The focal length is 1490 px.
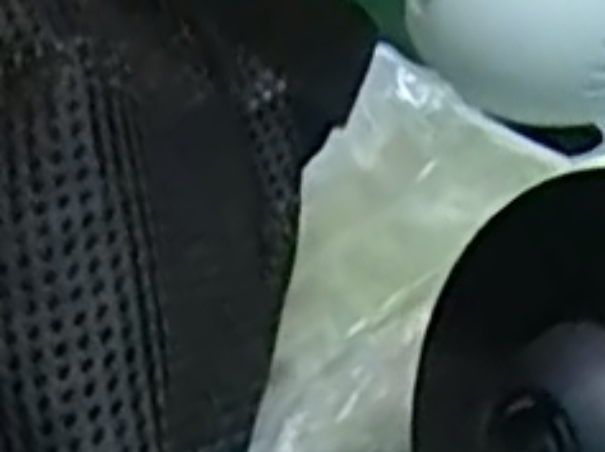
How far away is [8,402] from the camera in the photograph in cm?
24.0

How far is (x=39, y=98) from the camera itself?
0.250m

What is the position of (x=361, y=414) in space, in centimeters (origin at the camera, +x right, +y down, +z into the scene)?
(1.2, 3.8, 30.6)

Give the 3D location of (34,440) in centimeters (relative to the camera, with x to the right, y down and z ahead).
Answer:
(-4.3, 3.5, 23.8)

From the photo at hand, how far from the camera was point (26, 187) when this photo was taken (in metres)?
0.248

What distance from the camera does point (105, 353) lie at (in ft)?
0.799

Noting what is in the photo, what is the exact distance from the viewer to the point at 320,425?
30.2cm

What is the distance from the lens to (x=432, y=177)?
1.265 feet

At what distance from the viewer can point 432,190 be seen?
385 millimetres

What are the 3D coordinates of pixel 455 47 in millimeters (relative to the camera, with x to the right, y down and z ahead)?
(52, -61, 513)

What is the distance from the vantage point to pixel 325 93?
36.7 centimetres

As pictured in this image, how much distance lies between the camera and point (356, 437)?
304 mm
